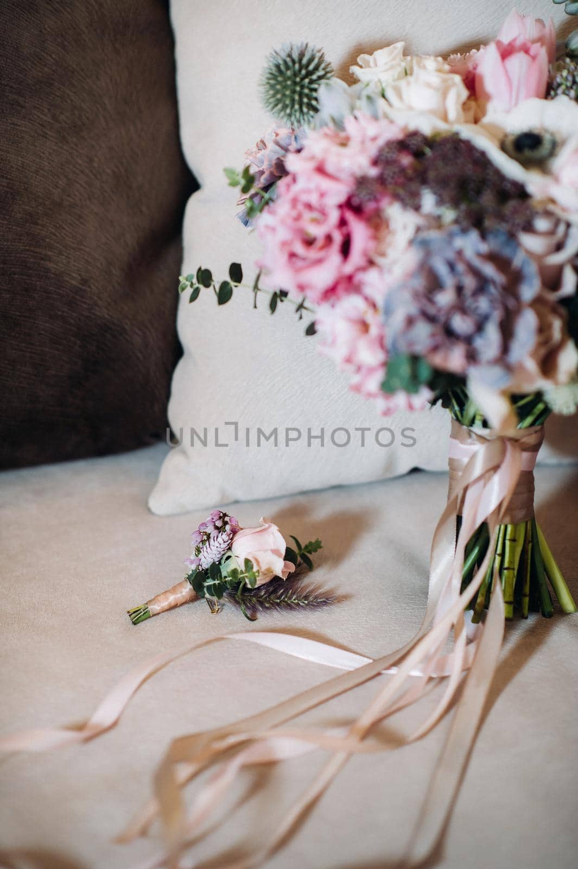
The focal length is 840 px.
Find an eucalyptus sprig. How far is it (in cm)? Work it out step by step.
Position in the image: (237, 282)
Endpoints: (180, 275), (314, 311)
Size in pixels = √((314 - 180)² + (311 - 275)²) = 139 px
Physical size ≈ 9.1 cm
Depth = focal length · physical size / size in pixels = 840 · 9.1 / 139 = 55.0 cm
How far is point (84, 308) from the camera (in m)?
0.67
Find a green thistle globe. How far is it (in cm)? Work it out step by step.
Position in the image: (294, 83)
Endpoints: (285, 124), (304, 43)
Size in pixels = √((304 - 285)² + (124 - 43)²) = 83 px
Physical size ≈ 5.0 cm
Depth = focal length · physical size / size in pixels = 840 · 5.0 / 83 = 50.6 cm
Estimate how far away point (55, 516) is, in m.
0.66
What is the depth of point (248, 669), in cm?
48.8
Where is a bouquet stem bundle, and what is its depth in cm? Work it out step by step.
Position in the image: (513, 538)
Endpoints: (463, 386), (525, 618)
Size in pixels = √((525 - 463)² + (618 - 386)²) = 240 px
Physical size ≈ 14.8 cm
Depth = focal length · physical size / size in pixels = 840 · 14.8 / 240 = 51.8 cm
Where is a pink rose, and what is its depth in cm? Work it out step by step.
Position in the image: (313, 237)
Endpoints: (306, 173), (320, 300)
Size in pixels = √((320 - 306)² + (300 - 173)²) = 128 px
Physical size ≈ 6.4 cm
Depth = focal length · physical size / size in pixels = 840 · 6.4 / 128 = 42.0 cm
